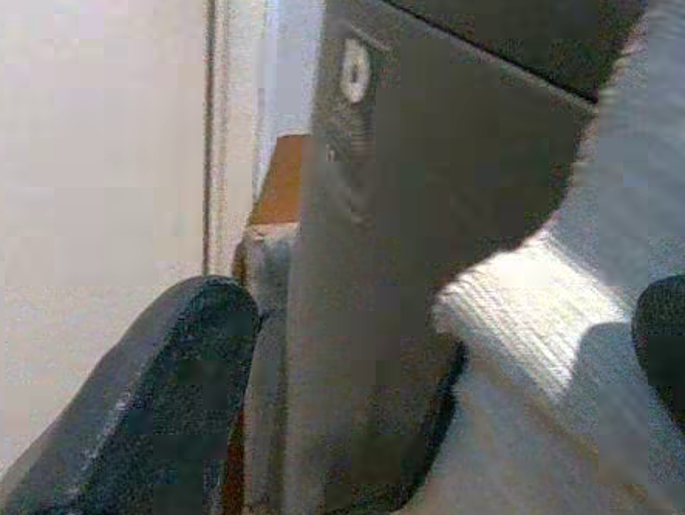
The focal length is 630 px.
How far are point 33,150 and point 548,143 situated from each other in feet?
1.808

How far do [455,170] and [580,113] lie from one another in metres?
0.047

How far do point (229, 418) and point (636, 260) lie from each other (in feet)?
0.238

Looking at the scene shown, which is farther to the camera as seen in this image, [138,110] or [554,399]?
[138,110]

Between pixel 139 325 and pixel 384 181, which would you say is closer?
pixel 139 325

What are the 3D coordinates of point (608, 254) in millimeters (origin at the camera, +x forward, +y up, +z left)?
(111, 1, -49)

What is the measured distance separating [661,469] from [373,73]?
0.153 metres

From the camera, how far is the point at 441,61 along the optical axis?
6.64 inches

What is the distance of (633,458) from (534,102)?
76mm

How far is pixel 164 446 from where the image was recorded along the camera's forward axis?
0.228ft

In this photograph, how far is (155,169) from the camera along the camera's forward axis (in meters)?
0.636

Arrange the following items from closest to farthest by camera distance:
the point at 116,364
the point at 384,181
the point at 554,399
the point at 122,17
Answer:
1. the point at 116,364
2. the point at 554,399
3. the point at 384,181
4. the point at 122,17

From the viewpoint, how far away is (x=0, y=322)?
0.641 meters

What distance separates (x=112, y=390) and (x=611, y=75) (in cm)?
9.8

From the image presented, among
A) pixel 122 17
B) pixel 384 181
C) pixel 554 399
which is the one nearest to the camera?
pixel 554 399

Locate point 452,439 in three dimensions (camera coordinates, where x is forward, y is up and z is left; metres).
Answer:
(0.164, -0.048, -0.029)

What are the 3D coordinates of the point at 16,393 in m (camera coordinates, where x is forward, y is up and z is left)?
(0.688, -0.143, 0.341)

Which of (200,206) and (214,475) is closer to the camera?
(214,475)

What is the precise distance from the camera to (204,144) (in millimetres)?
645

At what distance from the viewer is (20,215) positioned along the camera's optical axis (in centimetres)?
60.0

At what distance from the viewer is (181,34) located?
582 mm

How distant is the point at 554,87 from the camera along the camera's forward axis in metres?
0.128

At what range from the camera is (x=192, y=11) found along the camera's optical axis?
0.574 metres
